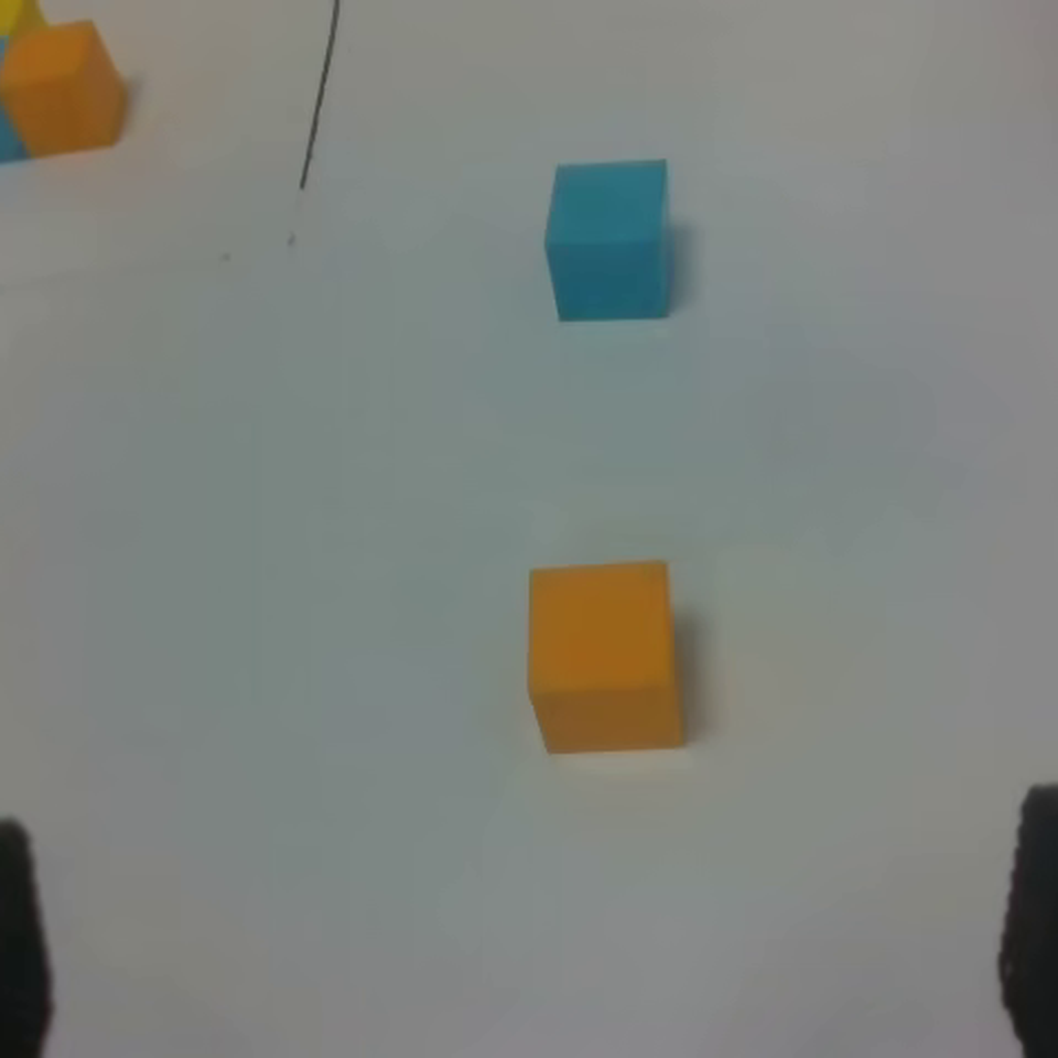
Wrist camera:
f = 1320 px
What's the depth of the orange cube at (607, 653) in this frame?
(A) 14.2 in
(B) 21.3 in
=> (A) 14.2 in
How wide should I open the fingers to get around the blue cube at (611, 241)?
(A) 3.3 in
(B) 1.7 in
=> (B) 1.7 in
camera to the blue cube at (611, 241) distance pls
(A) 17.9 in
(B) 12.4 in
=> (A) 17.9 in
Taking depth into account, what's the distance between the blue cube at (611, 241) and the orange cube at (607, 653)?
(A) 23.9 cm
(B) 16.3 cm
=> (B) 16.3 cm
